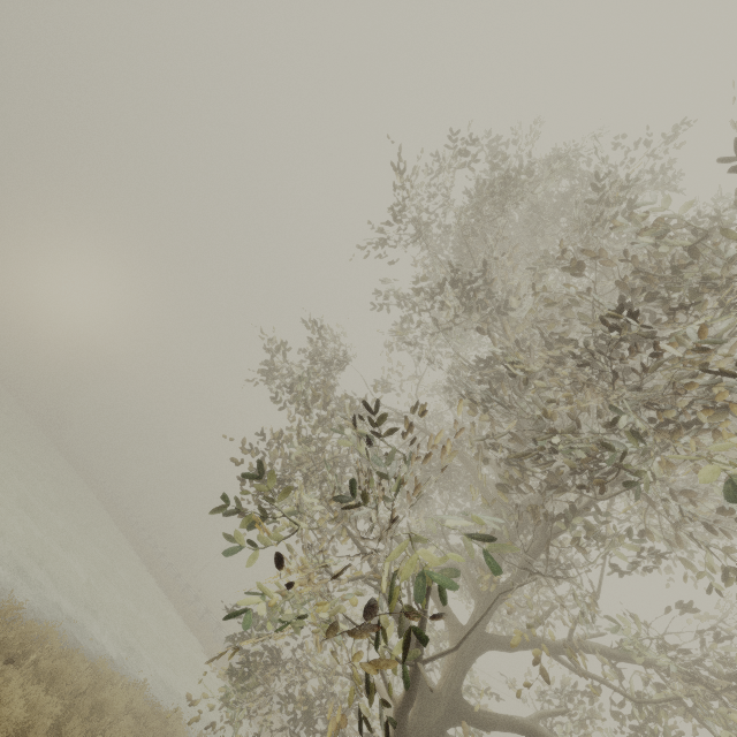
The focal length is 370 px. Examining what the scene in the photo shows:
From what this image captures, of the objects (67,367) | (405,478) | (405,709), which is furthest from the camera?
(67,367)

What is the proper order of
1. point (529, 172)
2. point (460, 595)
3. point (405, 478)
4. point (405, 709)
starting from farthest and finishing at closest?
point (460, 595) > point (529, 172) > point (405, 709) > point (405, 478)

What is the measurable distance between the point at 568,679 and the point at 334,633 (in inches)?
350

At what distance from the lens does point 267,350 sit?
29.1 feet

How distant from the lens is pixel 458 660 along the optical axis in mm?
5949

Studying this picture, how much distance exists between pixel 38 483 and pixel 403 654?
107 ft

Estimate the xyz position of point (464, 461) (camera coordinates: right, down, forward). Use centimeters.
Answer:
(231, 222, 884)

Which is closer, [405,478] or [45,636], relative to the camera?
[405,478]

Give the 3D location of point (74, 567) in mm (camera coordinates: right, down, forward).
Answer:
(-13162, 8886, 16484)

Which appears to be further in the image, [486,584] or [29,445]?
[29,445]

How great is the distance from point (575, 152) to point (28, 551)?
20928mm

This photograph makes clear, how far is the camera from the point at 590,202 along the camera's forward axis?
17.4 feet

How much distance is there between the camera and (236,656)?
2830 centimetres

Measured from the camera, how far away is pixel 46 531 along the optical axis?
1756cm

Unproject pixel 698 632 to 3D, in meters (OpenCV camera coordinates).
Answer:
(4.95, 3.97, 5.53)

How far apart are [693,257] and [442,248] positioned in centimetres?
831

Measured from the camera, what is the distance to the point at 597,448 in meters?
3.49

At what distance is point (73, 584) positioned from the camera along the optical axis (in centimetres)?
1438

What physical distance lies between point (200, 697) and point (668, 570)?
19.2 metres

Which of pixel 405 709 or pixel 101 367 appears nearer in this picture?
pixel 405 709

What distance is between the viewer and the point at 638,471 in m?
2.82
